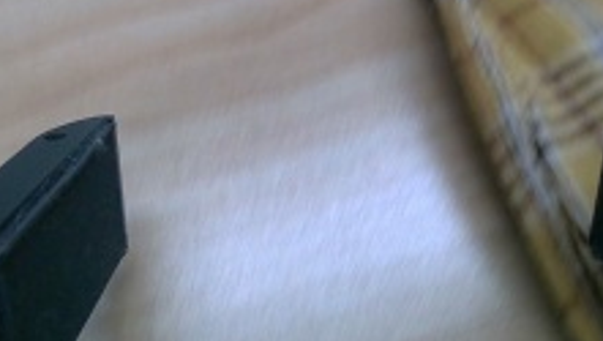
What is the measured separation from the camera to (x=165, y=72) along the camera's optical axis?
0.412 feet

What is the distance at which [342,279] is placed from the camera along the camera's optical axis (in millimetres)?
109

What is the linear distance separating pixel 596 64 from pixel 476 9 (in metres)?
0.03

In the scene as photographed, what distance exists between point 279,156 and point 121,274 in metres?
0.04

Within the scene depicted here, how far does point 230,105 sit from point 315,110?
0.058 ft

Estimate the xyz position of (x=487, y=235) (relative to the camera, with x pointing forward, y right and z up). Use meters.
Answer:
(0.113, 0.035, -0.012)

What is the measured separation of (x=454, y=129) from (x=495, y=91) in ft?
0.04

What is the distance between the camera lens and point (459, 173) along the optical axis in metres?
0.12

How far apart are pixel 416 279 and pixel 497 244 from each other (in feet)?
0.06

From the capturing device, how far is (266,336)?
0.342ft

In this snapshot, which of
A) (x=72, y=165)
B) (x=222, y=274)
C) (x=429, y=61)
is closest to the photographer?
(x=72, y=165)

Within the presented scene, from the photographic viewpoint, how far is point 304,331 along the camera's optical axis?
0.344 ft

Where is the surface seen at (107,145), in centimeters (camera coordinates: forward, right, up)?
(8.8, -2.9, 0.4)

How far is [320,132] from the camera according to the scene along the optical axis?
12.1cm

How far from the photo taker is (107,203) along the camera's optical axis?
8.8cm

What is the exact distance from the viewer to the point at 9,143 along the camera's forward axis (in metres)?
0.12

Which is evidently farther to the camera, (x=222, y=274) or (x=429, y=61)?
(x=429, y=61)

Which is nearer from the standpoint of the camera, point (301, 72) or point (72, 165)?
point (72, 165)

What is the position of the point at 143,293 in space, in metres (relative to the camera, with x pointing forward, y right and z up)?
(0.107, -0.028, -0.021)

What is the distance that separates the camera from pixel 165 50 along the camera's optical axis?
5.02 inches

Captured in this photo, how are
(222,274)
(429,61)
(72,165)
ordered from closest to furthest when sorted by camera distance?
(72,165) < (222,274) < (429,61)

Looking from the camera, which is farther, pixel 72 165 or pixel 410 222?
pixel 410 222
